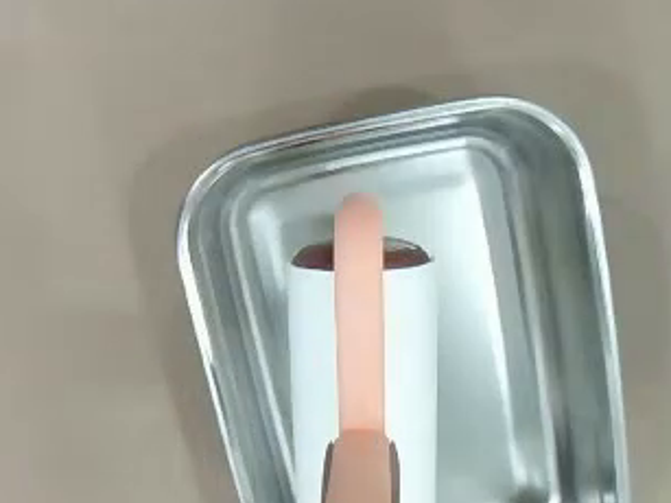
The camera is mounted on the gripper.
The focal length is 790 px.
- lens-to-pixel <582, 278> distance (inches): 9.8
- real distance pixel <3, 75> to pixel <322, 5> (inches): 4.8
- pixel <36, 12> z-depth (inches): 10.8
